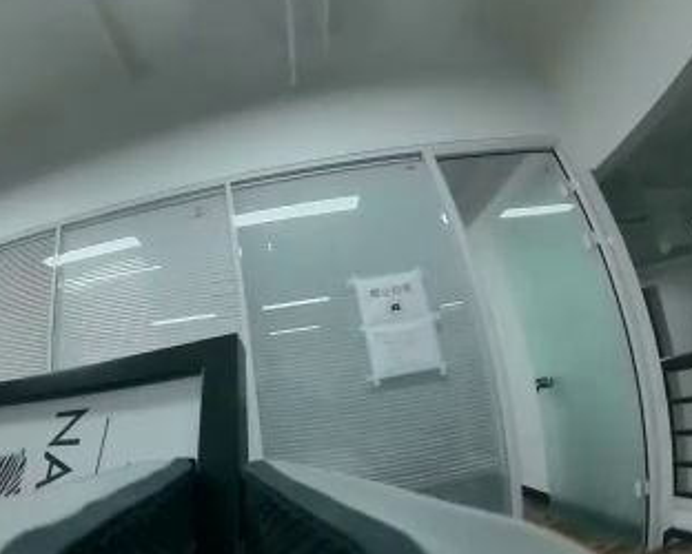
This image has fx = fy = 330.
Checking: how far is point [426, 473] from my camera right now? I'd say 142.5 cm.
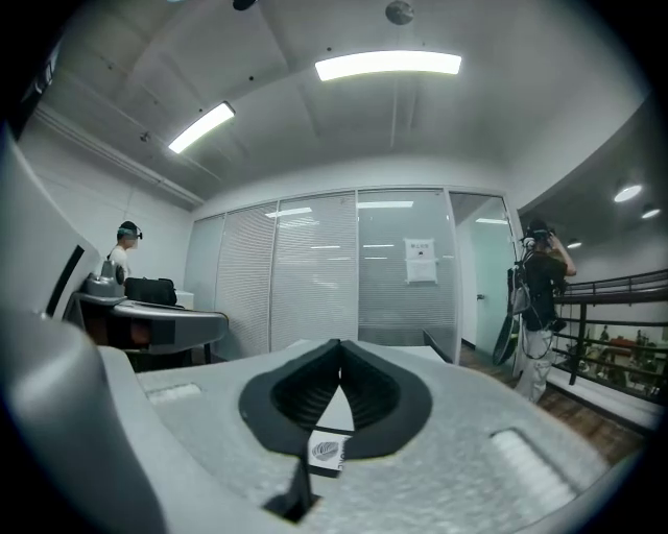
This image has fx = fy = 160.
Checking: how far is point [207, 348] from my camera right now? I'd say 149.9 cm.
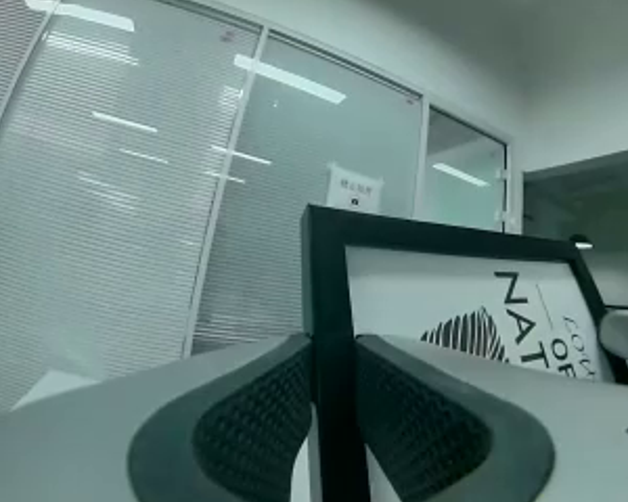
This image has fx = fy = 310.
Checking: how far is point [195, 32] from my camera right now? I'd say 131.2 cm.
